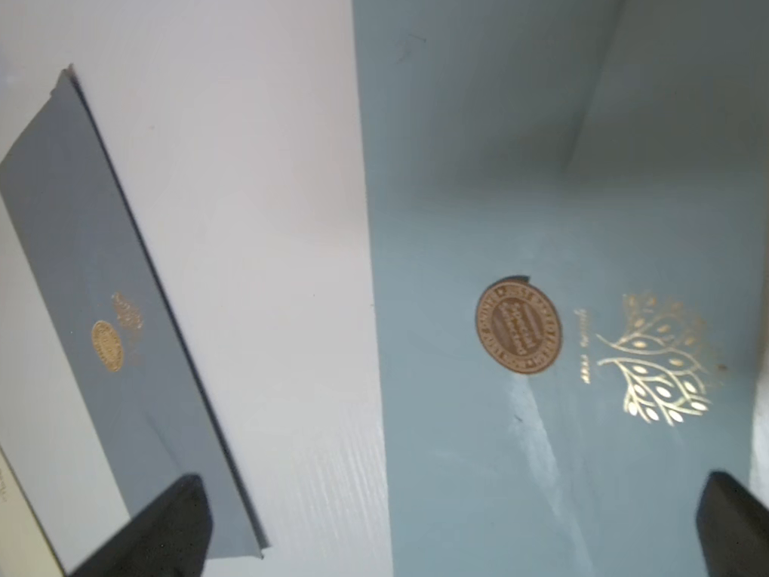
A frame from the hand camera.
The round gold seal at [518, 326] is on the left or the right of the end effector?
Right.
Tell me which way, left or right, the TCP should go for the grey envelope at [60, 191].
Left.
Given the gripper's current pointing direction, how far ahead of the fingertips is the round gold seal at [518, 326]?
Roughly 0.056 metres.
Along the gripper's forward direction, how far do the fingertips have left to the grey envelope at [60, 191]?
Roughly 0.169 metres.
